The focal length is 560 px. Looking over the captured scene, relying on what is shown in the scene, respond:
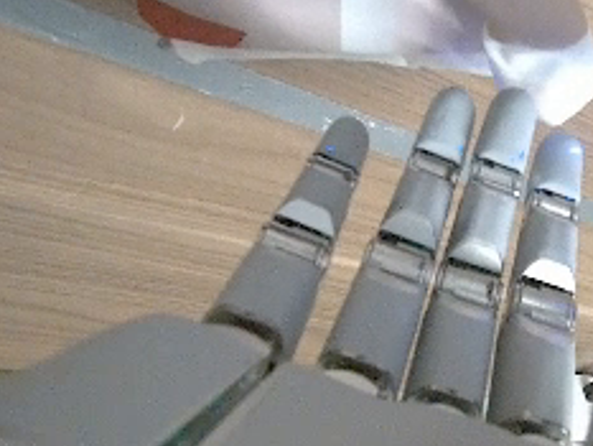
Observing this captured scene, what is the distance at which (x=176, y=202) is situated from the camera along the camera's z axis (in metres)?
0.32

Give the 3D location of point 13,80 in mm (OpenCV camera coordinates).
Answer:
(-98, -48, 266)

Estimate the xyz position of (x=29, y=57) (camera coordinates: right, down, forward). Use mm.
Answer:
(-90, -55, 258)

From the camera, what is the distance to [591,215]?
0.34 metres

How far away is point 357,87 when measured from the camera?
0.868 feet

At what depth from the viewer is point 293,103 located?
272 millimetres

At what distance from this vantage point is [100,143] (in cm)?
29.0

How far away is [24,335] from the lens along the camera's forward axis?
0.40 metres

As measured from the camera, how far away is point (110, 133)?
287 millimetres

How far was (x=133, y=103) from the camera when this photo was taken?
0.897 ft

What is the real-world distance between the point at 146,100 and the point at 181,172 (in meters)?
0.04

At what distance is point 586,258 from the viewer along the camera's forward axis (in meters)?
0.37

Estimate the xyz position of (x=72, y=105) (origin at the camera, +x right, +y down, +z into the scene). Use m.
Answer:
(-0.082, -0.042, 0.275)
